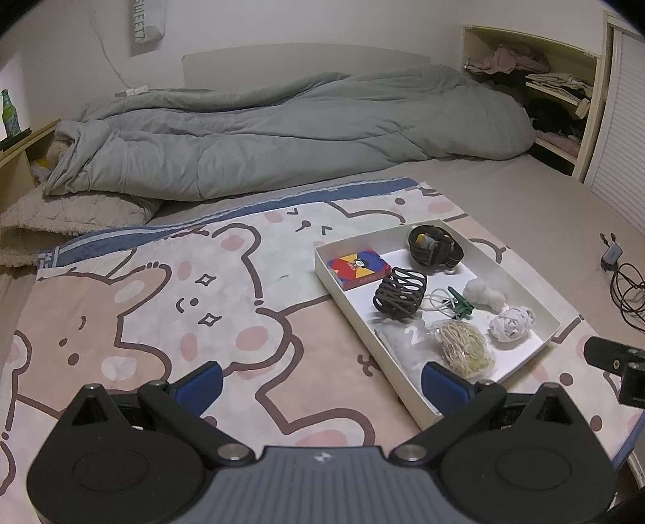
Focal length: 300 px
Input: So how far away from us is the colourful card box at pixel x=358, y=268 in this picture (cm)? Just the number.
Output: 48.4
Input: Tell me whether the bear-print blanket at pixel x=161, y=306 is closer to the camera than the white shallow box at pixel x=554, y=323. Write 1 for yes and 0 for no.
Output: 0
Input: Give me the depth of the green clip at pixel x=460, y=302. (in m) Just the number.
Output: 0.421
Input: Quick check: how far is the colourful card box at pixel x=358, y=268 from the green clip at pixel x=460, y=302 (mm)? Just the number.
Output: 172
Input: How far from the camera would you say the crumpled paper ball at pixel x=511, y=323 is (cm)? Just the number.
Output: 36.1
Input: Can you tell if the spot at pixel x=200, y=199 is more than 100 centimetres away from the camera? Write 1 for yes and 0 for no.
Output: 0
